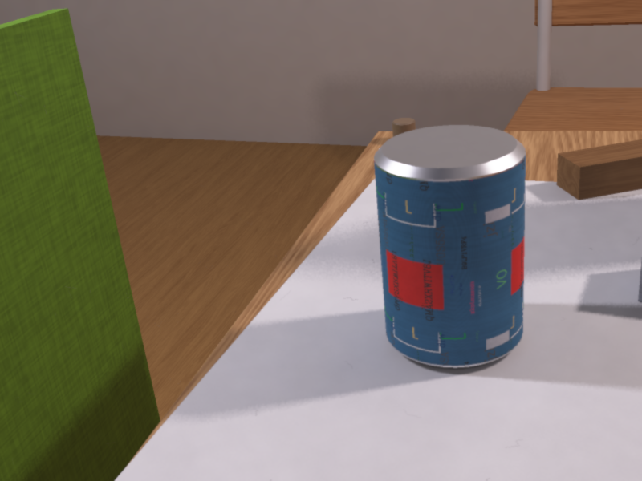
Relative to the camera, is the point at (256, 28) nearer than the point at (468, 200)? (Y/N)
N
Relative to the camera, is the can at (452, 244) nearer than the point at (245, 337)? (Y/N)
Y
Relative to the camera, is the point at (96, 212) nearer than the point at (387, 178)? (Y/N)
N
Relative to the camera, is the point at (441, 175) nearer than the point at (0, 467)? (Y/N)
Y
